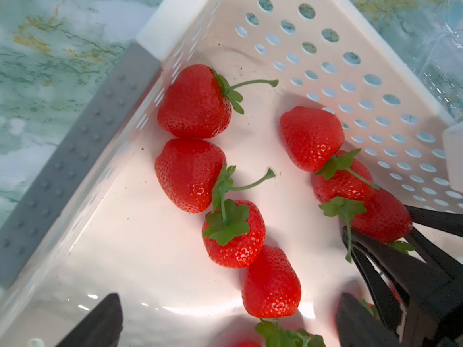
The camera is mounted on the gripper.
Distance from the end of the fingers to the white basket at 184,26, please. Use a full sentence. The straight-line distance between the gripper tips and the white basket at 184,26 is 9.4 cm.
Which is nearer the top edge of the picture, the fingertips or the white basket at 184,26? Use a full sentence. The white basket at 184,26 is nearer the top of the picture than the fingertips.
